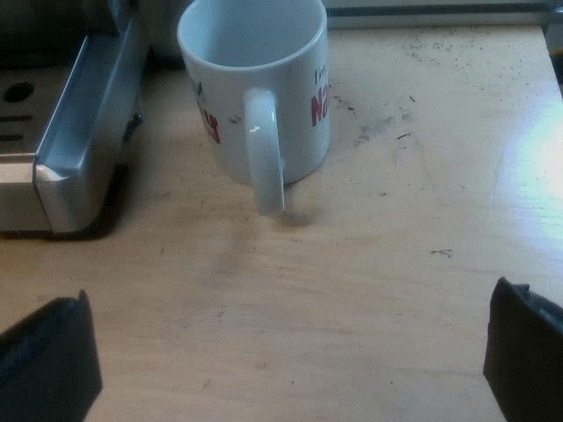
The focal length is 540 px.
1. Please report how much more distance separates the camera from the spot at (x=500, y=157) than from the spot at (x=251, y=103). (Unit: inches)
2.6
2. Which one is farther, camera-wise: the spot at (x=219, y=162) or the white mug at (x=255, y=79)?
spot at (x=219, y=162)
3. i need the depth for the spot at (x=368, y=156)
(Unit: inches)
13.9
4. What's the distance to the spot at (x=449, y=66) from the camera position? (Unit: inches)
15.6
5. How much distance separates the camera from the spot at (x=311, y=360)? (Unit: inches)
10.9
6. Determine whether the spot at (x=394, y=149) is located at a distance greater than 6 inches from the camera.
yes
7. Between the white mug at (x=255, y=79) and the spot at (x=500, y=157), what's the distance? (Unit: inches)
6.6
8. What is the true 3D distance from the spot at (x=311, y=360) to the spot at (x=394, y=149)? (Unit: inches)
6.1
